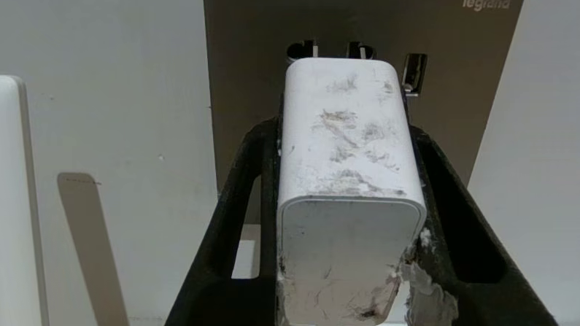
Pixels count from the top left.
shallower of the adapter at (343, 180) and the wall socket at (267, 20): The adapter.
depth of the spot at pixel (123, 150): 15.8 centimetres.
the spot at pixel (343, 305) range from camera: 11.0 centimetres.
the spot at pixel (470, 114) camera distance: 14.2 centimetres.
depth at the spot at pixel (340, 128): 9.8 centimetres.
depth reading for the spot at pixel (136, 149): 15.8 centimetres.
